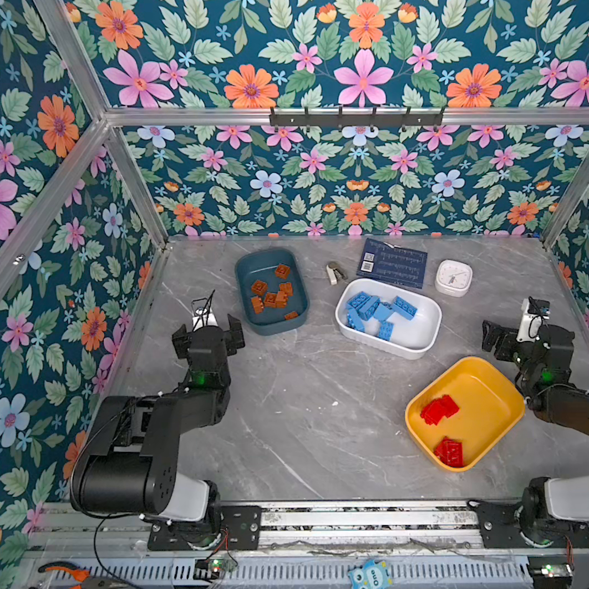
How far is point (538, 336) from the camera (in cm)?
72.9
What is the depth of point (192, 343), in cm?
70.7
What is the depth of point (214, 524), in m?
0.674
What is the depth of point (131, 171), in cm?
104.5
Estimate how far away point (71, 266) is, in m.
0.873
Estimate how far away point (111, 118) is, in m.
0.940
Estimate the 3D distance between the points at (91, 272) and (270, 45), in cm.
64.4
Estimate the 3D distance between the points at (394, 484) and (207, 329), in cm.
47.5
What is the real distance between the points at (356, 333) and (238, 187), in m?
0.521
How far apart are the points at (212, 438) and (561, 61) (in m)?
1.092
